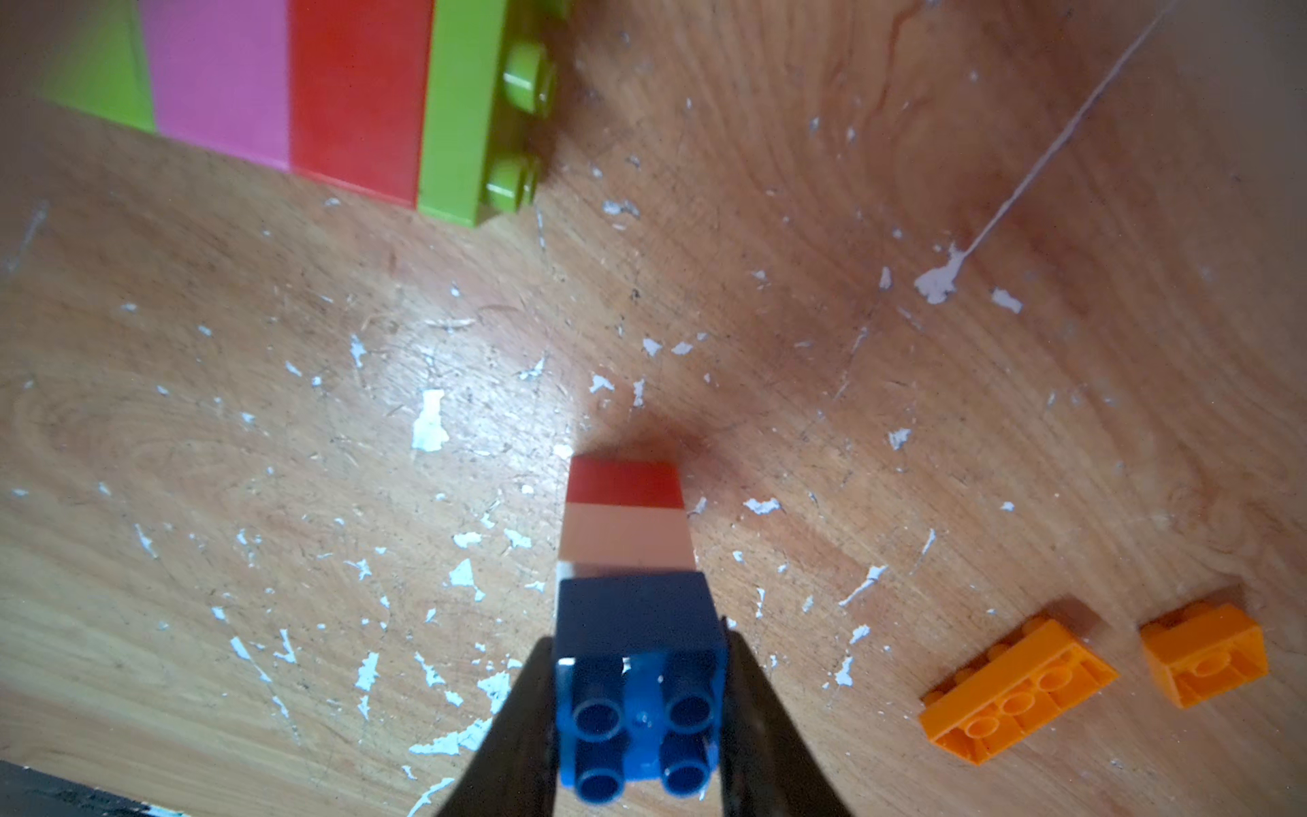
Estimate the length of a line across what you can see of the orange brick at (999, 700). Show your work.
Real size: about 6.5 cm
Edges: (937, 744), (1081, 643)
Size in pixels = sqrt((1081 - 937)^2 + (744 - 643)^2) = 176 px
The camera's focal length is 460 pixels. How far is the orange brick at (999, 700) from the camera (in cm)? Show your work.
Distance = focal length * real size / size in pixels = 460 * 6.5 / 176 = 17.0 cm
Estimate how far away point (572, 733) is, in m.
0.081
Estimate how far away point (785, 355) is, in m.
0.126
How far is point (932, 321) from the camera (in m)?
0.124
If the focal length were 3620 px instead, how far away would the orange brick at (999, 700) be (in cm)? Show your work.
Distance = focal length * real size / size in pixels = 3620 * 6.5 / 176 = 133.7 cm
